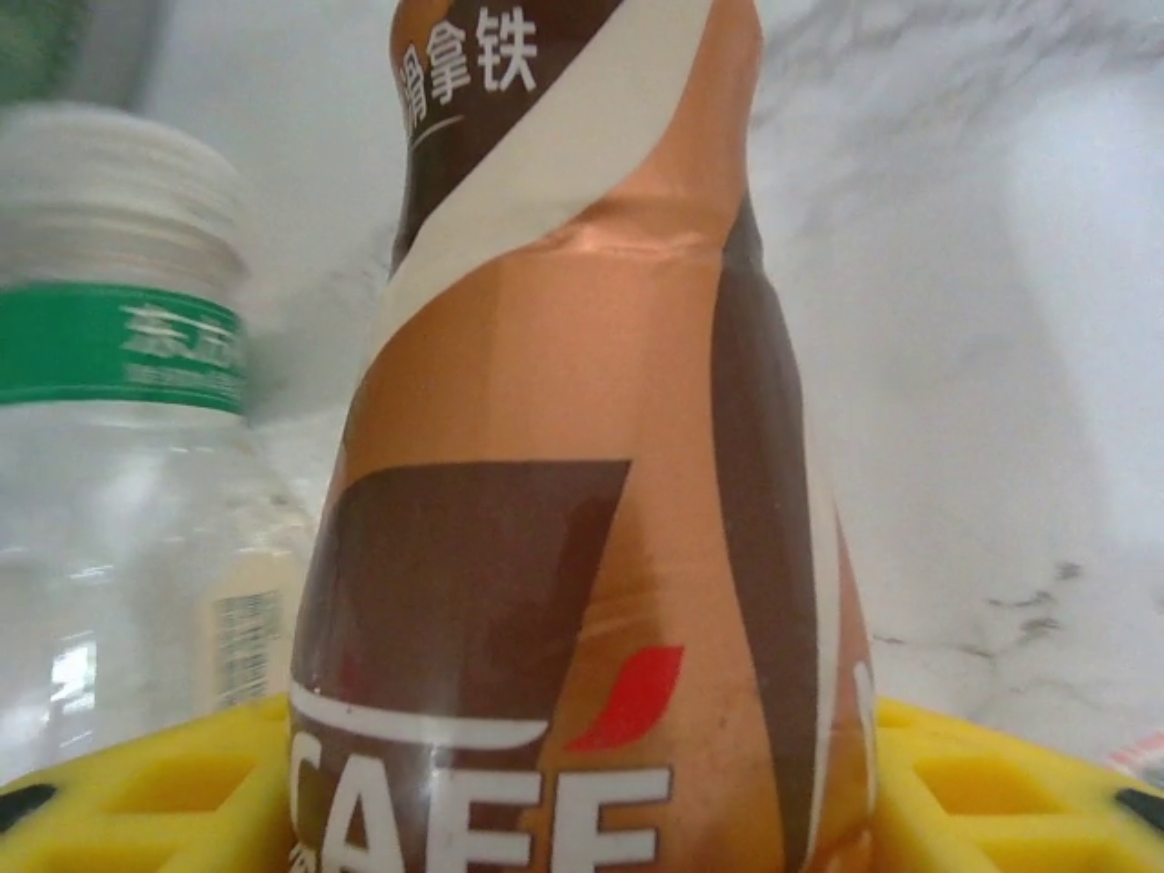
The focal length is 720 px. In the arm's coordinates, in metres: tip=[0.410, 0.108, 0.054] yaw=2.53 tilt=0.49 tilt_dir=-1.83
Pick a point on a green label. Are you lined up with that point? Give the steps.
Green label: pixel (79, 341)
Spot straight below the gripper: (586, 718)
Offset right in the picture: about -0.078 m
Offset up in the picture: about 0.053 m
Picture right, in the arm's axes = (cos(yaw), sin(yaw)) = (cos(2.53), sin(2.53)) = (-0.819, 0.574)
Picture up, in the arm's axes = (-sin(yaw), cos(yaw)) = (-0.574, -0.819)
Move = offset right * picture right + offset up * picture up = -0.078 * (-0.819, 0.574) + 0.053 * (-0.574, -0.819) = (0.033, -0.088) m
New position = tip + move = (0.410, 0.108) + (0.033, -0.088) = (0.443, 0.020) m
Length of the move = sqrt(0.033^2 + (-0.088)^2) = 0.094 m
Lined up (within 0.02 m)? 0.094 >= 0.02, so no
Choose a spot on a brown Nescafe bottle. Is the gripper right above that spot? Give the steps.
Brown Nescafe bottle: pixel (584, 653)
Spot straight below the gripper: (586, 718)
Offset right in the picture: about 0.008 m
Offset up in the picture: about 0.019 m
Picture right, in the arm's axes = (cos(yaw), sin(yaw)) = (cos(2.53), sin(2.53)) = (-0.819, 0.574)
Picture up, in the arm's axes = (-sin(yaw), cos(yaw)) = (-0.574, -0.819)
Move = offset right * picture right + offset up * picture up = 0.008 * (-0.819, 0.574) + 0.019 * (-0.574, -0.819) = (-0.017, -0.011) m
New position = tip + move = (0.410, 0.108) + (-0.017, -0.011) = (0.393, 0.097) m
Length of the move = sqrt((-0.017)^2 + (-0.011)^2) = 0.02025 m
Lined up (within 0.02 m)? 0.02025 >= 0.02, so no
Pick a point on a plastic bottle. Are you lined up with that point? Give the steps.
Plastic bottle: pixel (155, 546)
Spot straight below the gripper: (586, 718)
Offset right in the picture: about -0.064 m
Offset up in the picture: about 0.021 m
Picture right, in the arm's axes = (cos(yaw), sin(yaw)) = (cos(2.53), sin(2.53)) = (-0.819, 0.574)
Picture up, in the arm's axes = (-sin(yaw), cos(yaw)) = (-0.574, -0.819)
Move = offset right * picture right + offset up * picture up = -0.064 * (-0.819, 0.574) + 0.021 * (-0.574, -0.819) = (0.040, -0.054) m
New position = tip + move = (0.410, 0.108) + (0.040, -0.054) = (0.450, 0.054) m
Length of the move = sqrt(0.040^2 + (-0.054)^2) = 0.067 m
Lined up (within 0.02 m)? 0.067 >= 0.02, so no
